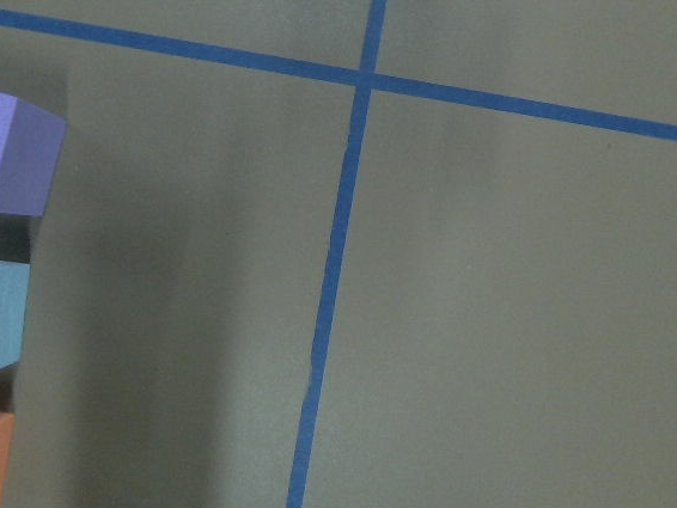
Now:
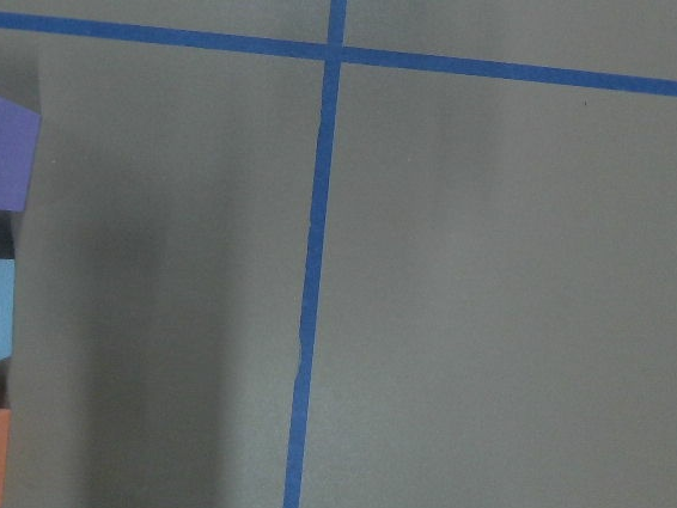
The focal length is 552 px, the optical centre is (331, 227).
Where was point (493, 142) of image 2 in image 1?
[517, 179]
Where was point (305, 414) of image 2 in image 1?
[311, 438]
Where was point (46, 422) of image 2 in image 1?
[49, 430]
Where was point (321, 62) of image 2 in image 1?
[351, 88]
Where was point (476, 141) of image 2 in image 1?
[500, 177]
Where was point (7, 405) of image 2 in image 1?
[12, 410]
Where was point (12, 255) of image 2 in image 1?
[28, 260]
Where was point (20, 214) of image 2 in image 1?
[39, 219]
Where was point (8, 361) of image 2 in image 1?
[17, 366]
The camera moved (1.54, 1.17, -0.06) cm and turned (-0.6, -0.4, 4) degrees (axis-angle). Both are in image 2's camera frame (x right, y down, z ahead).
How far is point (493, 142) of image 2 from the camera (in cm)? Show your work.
Same point in image 1: (517, 179)
Lens distortion: small
With the camera's turn undone = (517, 179) rotated by (0.6, 0.4, -4) degrees = (517, 160)
Parallax in x = 517 - 493 = 24 px
Pixels from centre = 517 - 331 = 186 px
Depth = (focal length · move right - pixels from centre · move ahead) / parallax = (552 · 1.54 - 186 · (-0.06)) / 24 = (850.08 - (-11.16)) / 24 = 861.24 / 24 = 35.9 cm
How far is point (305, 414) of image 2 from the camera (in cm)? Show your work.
Same point in image 1: (311, 438)
Lens distortion: small
With the camera's turn undone = (311, 438) rotated by (0.6, 0.4, -4) degrees = (329, 432)
Parallax in x = 329 - 305 = 24 px
Pixels from centre = 329 - 331 = -2 px
Depth = (focal length · move right - pixels from centre · move ahead) / parallax = (552 · 1.54 - (-2) · (-0.06)) / 24 = (850.08 - 0.12) / 24 = 849.96 / 24 = 35.4 cm
